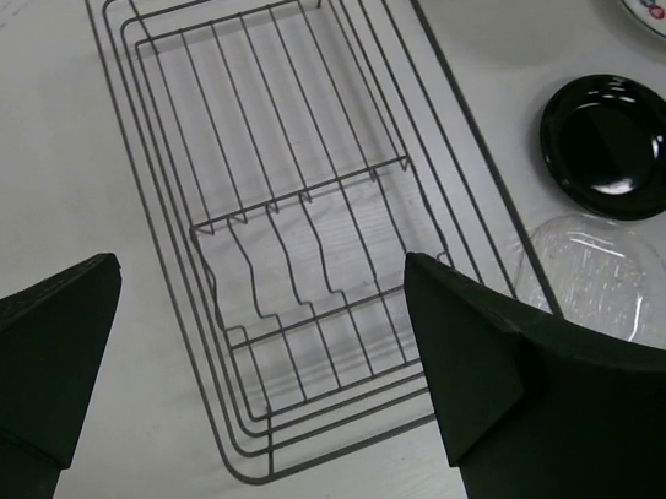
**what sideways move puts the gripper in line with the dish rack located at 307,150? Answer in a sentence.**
Laterally, the dish rack lies away from the gripper tips by 3.6 centimetres right.

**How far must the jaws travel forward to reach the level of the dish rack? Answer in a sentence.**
Measured along the approach axis, the fingertips are short of the dish rack by 25.4 centimetres.

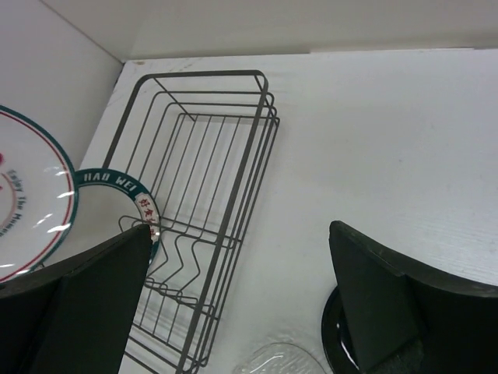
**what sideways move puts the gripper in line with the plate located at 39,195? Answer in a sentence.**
Laterally, the plate located at 39,195 lies away from the gripper tips by 22.6 centimetres left.

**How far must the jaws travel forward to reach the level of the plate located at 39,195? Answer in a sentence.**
Measured along the approach axis, the fingertips are short of the plate located at 39,195 by 13.0 centimetres.

